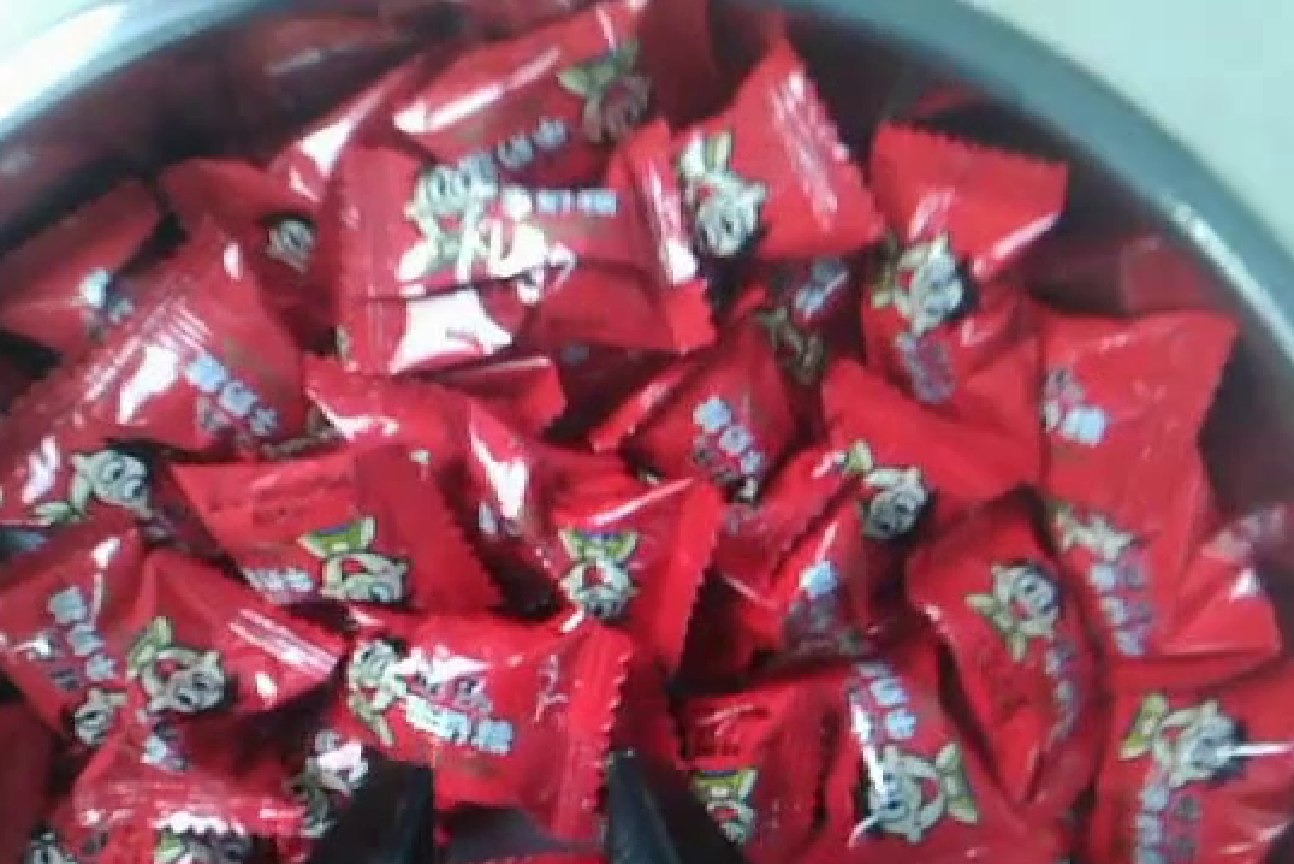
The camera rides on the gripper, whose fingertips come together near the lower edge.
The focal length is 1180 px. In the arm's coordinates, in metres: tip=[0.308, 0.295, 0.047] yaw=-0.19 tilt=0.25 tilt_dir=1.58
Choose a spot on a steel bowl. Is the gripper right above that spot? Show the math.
Steel bowl: pixel (133, 85)
Spot straight below the gripper: (531, 762)
Gap right in the image ≈ -0.051 m
Gap up in the image ≈ 0.082 m
Image right, in the arm's axes = (cos(yaw), sin(yaw)) = (cos(-0.19), sin(-0.19)) = (0.982, -0.189)
Image up, in the arm's axes = (-sin(yaw), cos(yaw)) = (0.189, 0.982)
Move = gap right * image right + gap up * image up = -0.051 * (0.982, -0.189) + 0.082 * (0.189, 0.982) = (-0.035, 0.090) m
New position = tip + move = (0.308, 0.295) + (-0.035, 0.090) = (0.273, 0.385) m
Length of the move = sqrt((-0.035)^2 + 0.090^2) = 0.097 m
Lined up (within 0.02 m)? 0.097 >= 0.02, so no
